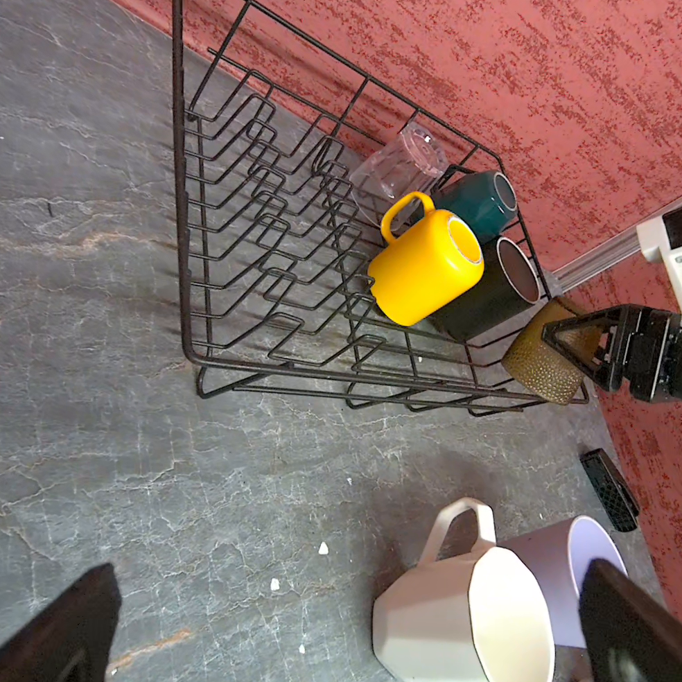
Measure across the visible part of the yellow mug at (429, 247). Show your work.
Actual span: about 11.2 cm
Edge pixels: (372, 294), (463, 221)
Span in the image = sqrt((463 - 372)^2 + (294 - 221)^2) = 117 px
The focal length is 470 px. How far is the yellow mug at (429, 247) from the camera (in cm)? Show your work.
Distance = focal length * actual span / span in the image = 470 * 11.2 / 117 = 45.0 cm
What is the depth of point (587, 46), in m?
0.574
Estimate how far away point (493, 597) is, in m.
0.350
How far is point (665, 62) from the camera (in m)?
0.599
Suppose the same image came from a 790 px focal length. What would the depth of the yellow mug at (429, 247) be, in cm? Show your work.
Distance = focal length * actual span / span in the image = 790 * 11.2 / 117 = 75.6 cm
